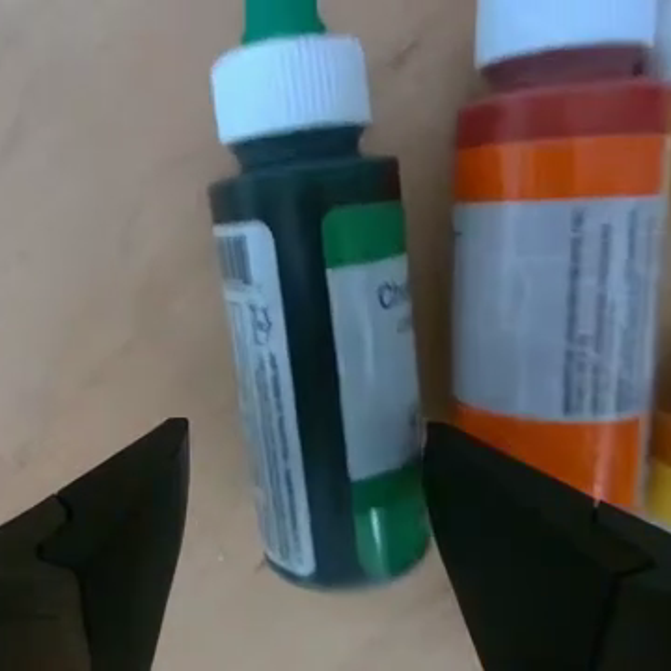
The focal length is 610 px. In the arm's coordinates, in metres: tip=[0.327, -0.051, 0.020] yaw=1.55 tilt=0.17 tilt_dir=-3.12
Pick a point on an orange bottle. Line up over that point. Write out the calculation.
Orange bottle: at (560, 263)
Spot straight below the gripper: (303, 446)
Error right in the image ≈ 0.040 m
Error up in the image ≈ 0.033 m
Image right, in the arm's axes = (cos(yaw), sin(yaw)) = (cos(1.55), sin(1.55)) = (0.021, 1.000)
Image up, in the arm's axes = (-sin(yaw), cos(yaw)) = (-1.000, 0.021)
Move = error right * image right + error up * image up = 0.040 * (0.021, 1.000) + 0.033 * (-1.000, 0.021) = (-0.032, 0.041) m
New position = tip + move = (0.327, -0.051) + (-0.032, 0.041) = (0.295, -0.010) m
Distance to move = sqrt((-0.032)^2 + 0.041^2) = 0.052 m
Lined up before the move (within 0.02 m)? 0.052 >= 0.02, so no
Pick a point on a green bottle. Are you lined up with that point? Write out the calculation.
Green bottle: at (327, 336)
Spot straight below the gripper: (303, 446)
Error right in the image ≈ 0.004 m
Error up in the image ≈ 0.021 m
Image right, in the arm's axes = (cos(yaw), sin(yaw)) = (cos(1.55), sin(1.55)) = (0.021, 1.000)
Image up, in the arm's axes = (-sin(yaw), cos(yaw)) = (-1.000, 0.021)
Move = error right * image right + error up * image up = 0.004 * (0.021, 1.000) + 0.021 * (-1.000, 0.021) = (-0.021, 0.004) m
New position = tip + move = (0.327, -0.051) + (-0.021, 0.004) = (0.306, -0.047) m
Distance to move = sqrt((-0.021)^2 + 0.004^2) = 0.021 m
Lined up (within 0.02 m)? 0.021 >= 0.02, so no
